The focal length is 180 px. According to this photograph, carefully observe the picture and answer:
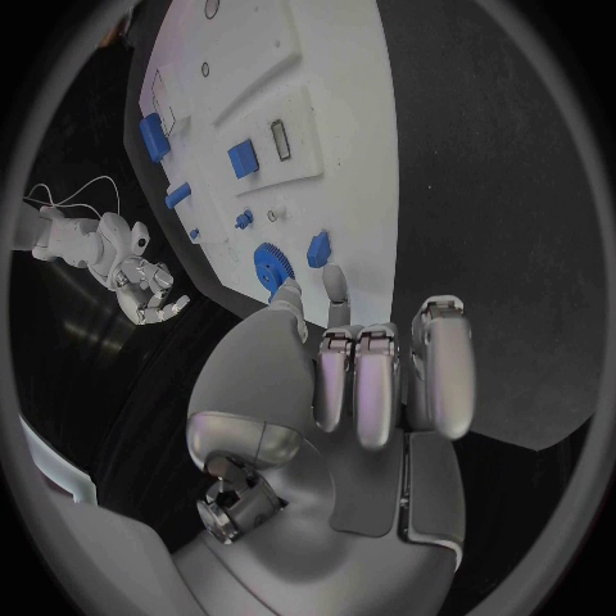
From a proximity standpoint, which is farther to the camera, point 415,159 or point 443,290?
point 443,290

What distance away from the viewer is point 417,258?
11.2cm

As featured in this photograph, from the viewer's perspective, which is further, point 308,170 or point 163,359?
point 163,359

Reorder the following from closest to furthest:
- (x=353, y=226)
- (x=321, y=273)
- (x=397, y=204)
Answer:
1. (x=397, y=204)
2. (x=353, y=226)
3. (x=321, y=273)

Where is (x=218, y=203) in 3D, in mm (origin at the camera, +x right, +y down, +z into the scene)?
(-121, -112, 196)

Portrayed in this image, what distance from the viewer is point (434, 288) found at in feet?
0.383

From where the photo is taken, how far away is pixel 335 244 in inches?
5.74

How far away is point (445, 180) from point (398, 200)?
0.032m

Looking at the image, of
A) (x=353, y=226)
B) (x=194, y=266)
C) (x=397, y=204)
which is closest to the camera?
(x=397, y=204)

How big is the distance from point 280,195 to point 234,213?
86 millimetres

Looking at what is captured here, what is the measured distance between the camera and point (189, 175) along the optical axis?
0.574 feet

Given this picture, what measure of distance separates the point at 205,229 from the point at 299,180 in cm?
19.6

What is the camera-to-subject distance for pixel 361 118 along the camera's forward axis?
0.075 metres

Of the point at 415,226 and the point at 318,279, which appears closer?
the point at 415,226

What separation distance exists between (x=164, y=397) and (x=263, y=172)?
133.6 centimetres

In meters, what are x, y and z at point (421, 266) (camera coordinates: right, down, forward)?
(0.082, -0.026, 0.114)

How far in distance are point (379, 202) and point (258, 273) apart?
0.157 m

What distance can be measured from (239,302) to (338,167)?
1.177ft

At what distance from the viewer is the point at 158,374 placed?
0.931 meters

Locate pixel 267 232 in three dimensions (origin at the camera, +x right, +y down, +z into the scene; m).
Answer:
(-0.049, -0.069, 0.186)

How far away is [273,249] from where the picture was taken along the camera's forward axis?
0.624ft

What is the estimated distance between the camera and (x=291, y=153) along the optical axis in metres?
0.104

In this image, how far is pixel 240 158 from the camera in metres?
0.109
